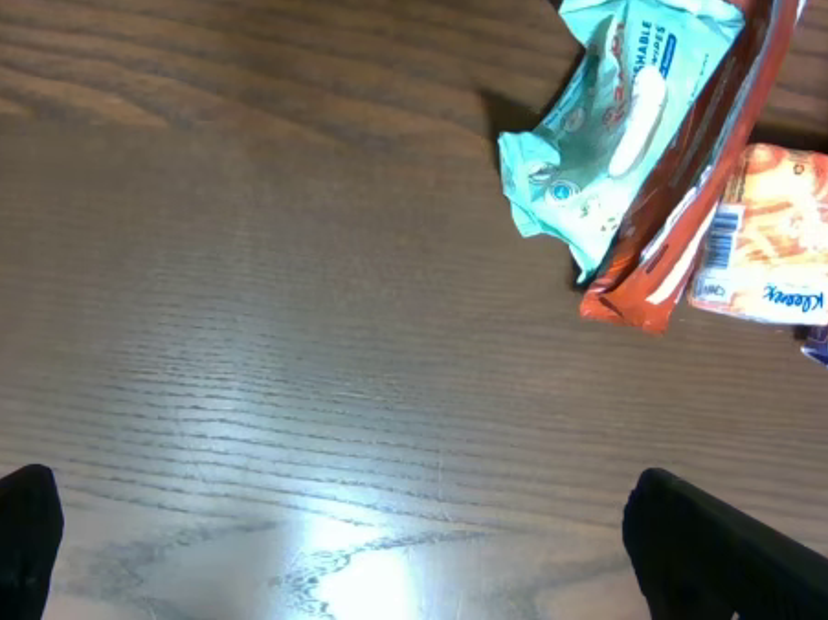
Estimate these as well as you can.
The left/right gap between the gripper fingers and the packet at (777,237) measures 18.7 centimeters right.
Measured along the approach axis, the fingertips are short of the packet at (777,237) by 16.5 centimeters.
